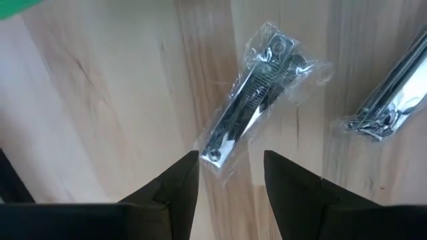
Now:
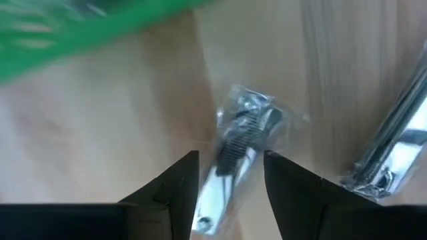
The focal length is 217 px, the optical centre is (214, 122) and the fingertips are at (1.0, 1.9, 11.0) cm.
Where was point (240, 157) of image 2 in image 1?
[259, 98]
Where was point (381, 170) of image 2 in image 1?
[387, 110]
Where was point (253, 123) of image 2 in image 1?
[276, 63]
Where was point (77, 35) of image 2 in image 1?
out of view
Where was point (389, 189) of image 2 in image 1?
[393, 126]
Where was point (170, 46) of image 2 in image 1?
out of view
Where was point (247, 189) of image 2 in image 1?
[261, 128]
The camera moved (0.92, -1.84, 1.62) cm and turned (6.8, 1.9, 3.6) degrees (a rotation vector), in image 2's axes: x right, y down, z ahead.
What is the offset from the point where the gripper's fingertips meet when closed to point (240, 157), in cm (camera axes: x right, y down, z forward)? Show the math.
In image 1: (259, 98)
Lens distortion: small
Without the rotation = (259, 98) rotated by (-6.8, -1.9, -3.6) degrees = (250, 121)
Disparity in y = 121 - 157 = -36 px
Pixels from centre = 121 - 122 = -1 px
Depth = (focal length * move down - pixels from centre * move ahead) / disparity = (217 * (-1.84) - (-1) * 1.62) / (-36) = (-399.28 - (-1.62)) / (-36) = -397.66 / (-36) = 11.0 cm
Right of the camera = (x - centre x) * depth / focal length = (240 - 214) * 11.0 / 217 = 1.3 cm
Down from the camera = (y - centre y) * depth / focal length = (157 - 122) * 11.0 / 217 = 1.8 cm
From the fingertips = (right, down, depth) - fingertips = (1.3, 1.8, 11.0) - (1.0, 1.9, 11.0) = (0.3, -0.1, 0.0) cm
Between the fingers? yes
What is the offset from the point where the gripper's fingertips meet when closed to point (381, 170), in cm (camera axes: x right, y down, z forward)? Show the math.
In image 1: (387, 110)
Lens distortion: small
Without the rotation = (387, 110) rotated by (-6.8, -1.9, -3.6) degrees = (375, 125)
Disparity in y = 125 - 170 = -45 px
Pixels from centre = 125 - 122 = 3 px
Depth = (focal length * move down - pixels from centre * move ahead) / disparity = (217 * (-1.84) - 3 * 1.62) / (-45) = (-399.28 - 4.86) / (-45) = -404.14 / (-45) = 9.0 cm
Right of the camera = (x - centre x) * depth / focal length = (381 - 214) * 9.0 / 217 = 6.9 cm
Down from the camera = (y - centre y) * depth / focal length = (170 - 122) * 9.0 / 217 = 2.0 cm
From the fingertips = (right, down, depth) - fingertips = (6.9, 2.0, 9.0) - (1.0, 1.9, 11.0) = (5.9, 0.1, -2.0) cm
Between the fingers? no
